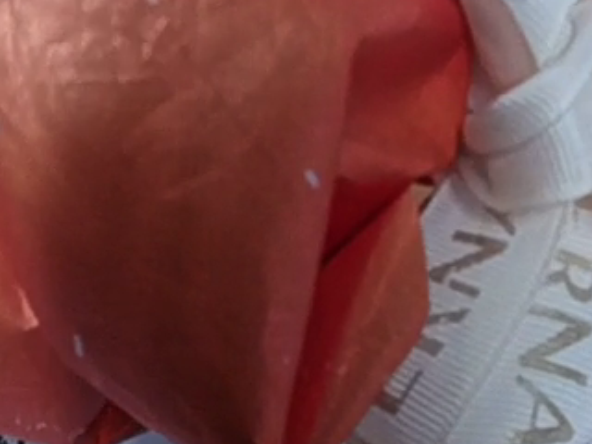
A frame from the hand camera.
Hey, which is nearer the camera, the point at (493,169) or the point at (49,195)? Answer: Pretty sure it's the point at (49,195).
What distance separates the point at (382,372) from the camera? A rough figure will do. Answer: I'd say 6 centimeters.
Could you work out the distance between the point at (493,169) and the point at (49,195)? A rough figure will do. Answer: Approximately 5 centimeters.
